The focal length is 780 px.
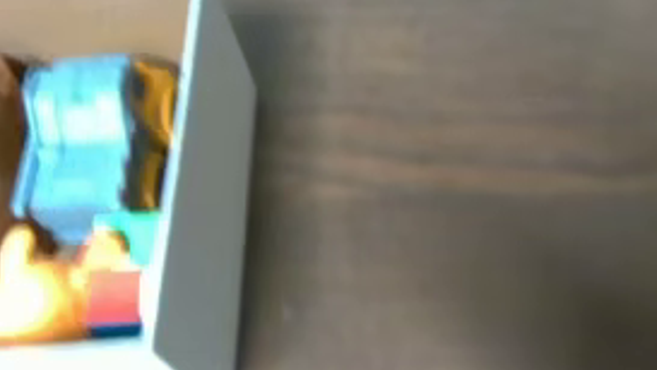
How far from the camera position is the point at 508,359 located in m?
0.34

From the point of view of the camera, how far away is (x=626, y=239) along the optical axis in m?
0.36

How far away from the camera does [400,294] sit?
368 mm

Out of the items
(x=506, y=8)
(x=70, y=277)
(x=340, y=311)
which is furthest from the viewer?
(x=506, y=8)

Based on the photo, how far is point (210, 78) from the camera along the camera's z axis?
0.36 metres

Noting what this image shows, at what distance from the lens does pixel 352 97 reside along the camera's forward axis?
43.2 cm

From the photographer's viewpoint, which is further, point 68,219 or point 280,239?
point 280,239

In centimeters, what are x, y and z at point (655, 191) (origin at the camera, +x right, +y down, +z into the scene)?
(16.3, 0.3, 37.2)

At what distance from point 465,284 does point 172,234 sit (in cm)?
14.4

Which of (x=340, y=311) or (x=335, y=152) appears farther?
(x=335, y=152)

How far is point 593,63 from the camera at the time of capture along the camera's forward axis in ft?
1.37

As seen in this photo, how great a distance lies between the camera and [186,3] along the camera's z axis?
1.213 ft

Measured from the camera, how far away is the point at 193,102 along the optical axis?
13.02 inches

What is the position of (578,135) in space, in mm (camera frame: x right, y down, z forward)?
(131, -26, 396)

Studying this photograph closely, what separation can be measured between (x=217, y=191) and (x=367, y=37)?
150 mm

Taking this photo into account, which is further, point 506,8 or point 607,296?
point 506,8

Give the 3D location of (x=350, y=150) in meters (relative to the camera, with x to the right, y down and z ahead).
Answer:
(0.013, -0.018, 0.415)

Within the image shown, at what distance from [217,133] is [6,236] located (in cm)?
10.2

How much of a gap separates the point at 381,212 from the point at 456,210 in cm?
3.7

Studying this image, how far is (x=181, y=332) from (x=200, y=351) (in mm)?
23

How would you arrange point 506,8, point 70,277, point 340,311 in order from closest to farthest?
point 70,277
point 340,311
point 506,8

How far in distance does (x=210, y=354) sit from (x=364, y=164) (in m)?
0.13

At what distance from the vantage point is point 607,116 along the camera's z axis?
39.9 cm
